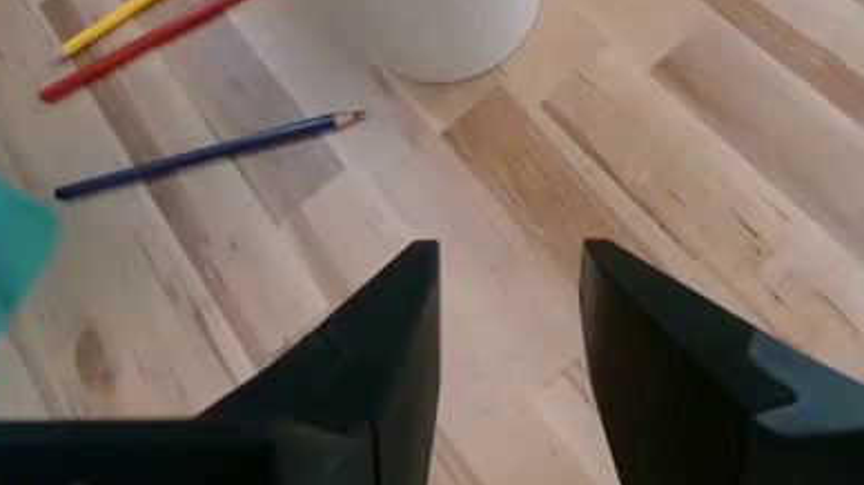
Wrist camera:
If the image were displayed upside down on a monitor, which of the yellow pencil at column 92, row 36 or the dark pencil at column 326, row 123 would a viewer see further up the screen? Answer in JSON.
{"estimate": "the dark pencil"}

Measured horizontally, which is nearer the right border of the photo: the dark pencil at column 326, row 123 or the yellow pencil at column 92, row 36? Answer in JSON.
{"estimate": "the dark pencil"}

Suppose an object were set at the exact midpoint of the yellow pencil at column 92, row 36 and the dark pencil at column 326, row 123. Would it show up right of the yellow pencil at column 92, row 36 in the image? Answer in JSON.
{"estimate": "yes"}

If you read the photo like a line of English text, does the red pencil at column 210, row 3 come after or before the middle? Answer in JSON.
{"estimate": "before"}

